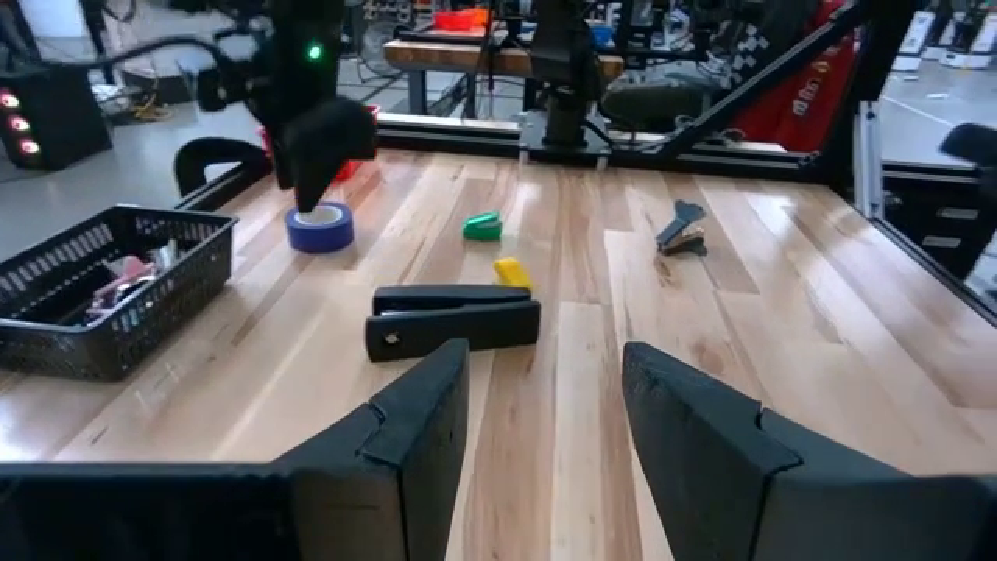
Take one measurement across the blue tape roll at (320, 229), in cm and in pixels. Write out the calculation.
Physical size ≈ 5.8 cm
Edges: (287, 230), (352, 224)
Size in pixels = √((352 − 287)² + (230 − 224)²) = 65 px
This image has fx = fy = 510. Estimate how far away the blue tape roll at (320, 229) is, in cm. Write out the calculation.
Depth = focal length × physical size / size in pixels = 510 × 5.8 / 65 = 45.5 cm
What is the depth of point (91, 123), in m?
2.915
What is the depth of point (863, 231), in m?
0.564
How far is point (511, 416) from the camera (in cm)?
31.2
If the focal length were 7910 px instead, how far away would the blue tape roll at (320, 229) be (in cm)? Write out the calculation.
Depth = focal length × physical size / size in pixels = 7910 × 5.8 / 65 = 705.8 cm
